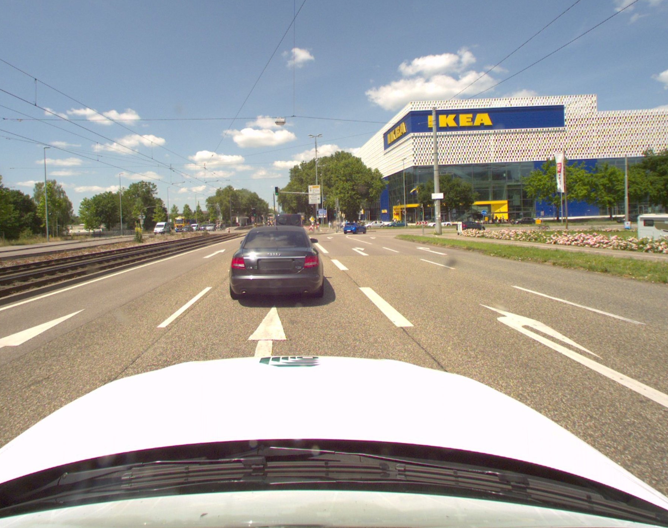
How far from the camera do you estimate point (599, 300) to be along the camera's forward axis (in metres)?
7.43

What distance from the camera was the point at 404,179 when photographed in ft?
215

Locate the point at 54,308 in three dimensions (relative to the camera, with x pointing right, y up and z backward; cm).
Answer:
(-518, -84, -615)

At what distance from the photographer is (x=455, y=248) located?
19938 mm

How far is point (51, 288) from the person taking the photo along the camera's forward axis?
7.69 m

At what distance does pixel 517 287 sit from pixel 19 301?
412 inches

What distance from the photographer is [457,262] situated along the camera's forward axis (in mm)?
13433

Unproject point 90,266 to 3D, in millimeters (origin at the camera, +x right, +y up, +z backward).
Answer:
(-10411, -145, -14203)

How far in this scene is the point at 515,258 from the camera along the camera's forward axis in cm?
1449

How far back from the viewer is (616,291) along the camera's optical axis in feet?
27.1

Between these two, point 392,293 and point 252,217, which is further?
point 252,217

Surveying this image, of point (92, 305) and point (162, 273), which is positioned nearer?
point (92, 305)

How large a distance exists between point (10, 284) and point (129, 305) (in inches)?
264

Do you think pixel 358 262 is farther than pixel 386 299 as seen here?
Yes

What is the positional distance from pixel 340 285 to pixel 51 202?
53937mm

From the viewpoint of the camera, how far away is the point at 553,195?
82.8 m

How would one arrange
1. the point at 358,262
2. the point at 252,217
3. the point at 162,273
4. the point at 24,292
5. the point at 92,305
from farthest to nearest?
the point at 252,217, the point at 358,262, the point at 162,273, the point at 24,292, the point at 92,305

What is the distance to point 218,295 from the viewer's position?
741 centimetres

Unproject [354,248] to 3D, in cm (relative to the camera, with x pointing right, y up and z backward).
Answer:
(97, 91, -2007)

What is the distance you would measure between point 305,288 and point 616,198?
102065 millimetres

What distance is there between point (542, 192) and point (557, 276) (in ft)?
284

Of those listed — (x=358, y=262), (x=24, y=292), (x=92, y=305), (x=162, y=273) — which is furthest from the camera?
(x=358, y=262)

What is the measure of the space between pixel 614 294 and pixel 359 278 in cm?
504
